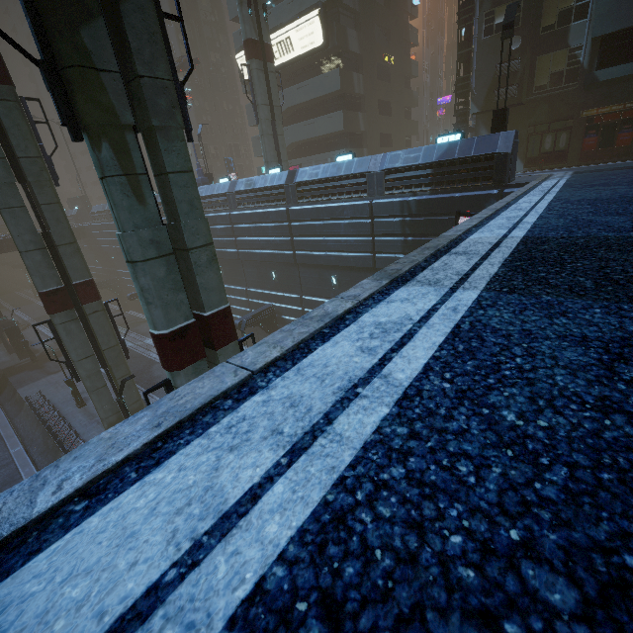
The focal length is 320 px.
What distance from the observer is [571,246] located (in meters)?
3.54

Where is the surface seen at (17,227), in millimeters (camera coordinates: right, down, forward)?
(-12496, -3697, 13219)

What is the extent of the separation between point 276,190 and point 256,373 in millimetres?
20864

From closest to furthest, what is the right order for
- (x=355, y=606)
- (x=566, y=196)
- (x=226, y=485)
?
(x=355, y=606), (x=226, y=485), (x=566, y=196)

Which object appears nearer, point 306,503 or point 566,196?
point 306,503

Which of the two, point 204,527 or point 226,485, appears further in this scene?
point 226,485

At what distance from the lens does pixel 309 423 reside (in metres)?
1.45

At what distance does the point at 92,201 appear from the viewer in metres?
73.9

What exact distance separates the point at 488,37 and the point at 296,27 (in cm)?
1549

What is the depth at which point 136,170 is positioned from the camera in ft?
22.3

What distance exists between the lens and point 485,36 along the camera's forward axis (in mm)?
19781

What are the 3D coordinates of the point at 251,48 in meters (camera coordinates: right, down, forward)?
(-4.22, -17.41, 20.59)

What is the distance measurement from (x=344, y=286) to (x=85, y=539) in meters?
19.2

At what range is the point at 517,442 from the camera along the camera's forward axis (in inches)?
47.6

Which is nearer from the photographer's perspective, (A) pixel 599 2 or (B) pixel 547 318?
(B) pixel 547 318

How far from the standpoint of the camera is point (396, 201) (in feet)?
51.6

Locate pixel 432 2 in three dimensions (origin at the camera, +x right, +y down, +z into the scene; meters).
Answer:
(17.21, -46.51, 46.88)

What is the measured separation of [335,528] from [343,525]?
0.09 ft

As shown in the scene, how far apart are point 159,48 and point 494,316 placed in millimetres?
8604

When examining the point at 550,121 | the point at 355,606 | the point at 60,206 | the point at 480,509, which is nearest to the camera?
the point at 355,606

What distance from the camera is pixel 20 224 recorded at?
43.5 feet

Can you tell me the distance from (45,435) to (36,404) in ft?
13.7

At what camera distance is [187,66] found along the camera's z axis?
35406 mm
